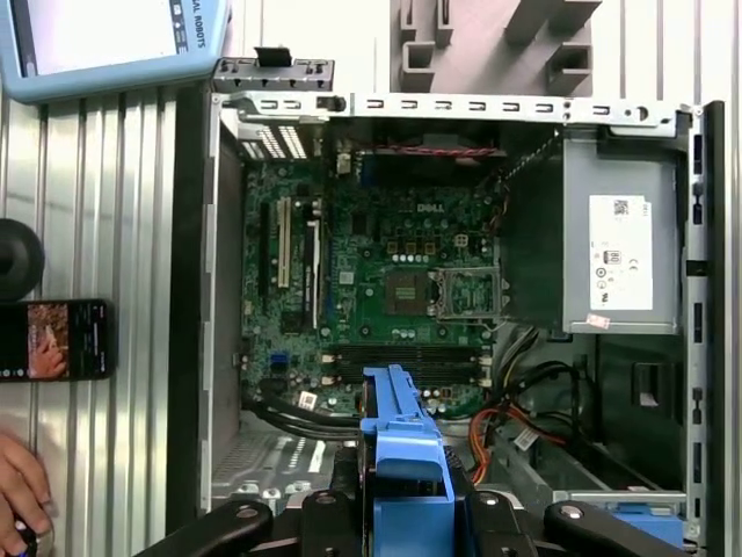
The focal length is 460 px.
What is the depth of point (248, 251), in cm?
44.7
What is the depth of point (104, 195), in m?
0.46
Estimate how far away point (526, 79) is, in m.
0.46
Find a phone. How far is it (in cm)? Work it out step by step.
Pixel: (52, 341)
Edge pixels: (56, 301), (58, 380)
Size in the image = √((58 − 56)² + (380 − 301)²) = 79 px
Physical size ≈ 7.8 cm
Distance = focal length × physical size ÷ size in the image = 460 × 7.8 ÷ 79 = 45.4 cm
